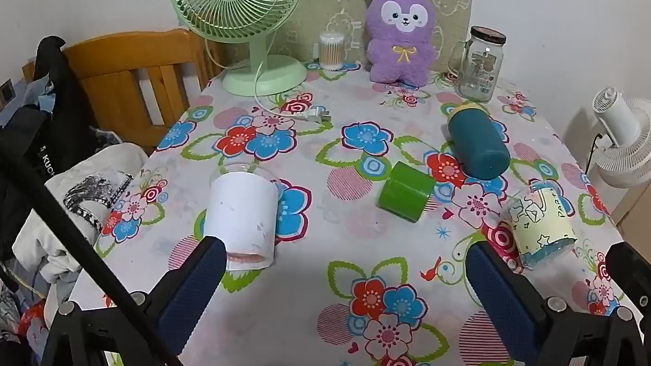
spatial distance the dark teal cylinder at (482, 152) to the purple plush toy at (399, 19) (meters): 0.31
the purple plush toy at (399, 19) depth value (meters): 0.50
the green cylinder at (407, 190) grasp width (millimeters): 46
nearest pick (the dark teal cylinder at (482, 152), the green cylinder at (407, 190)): green cylinder
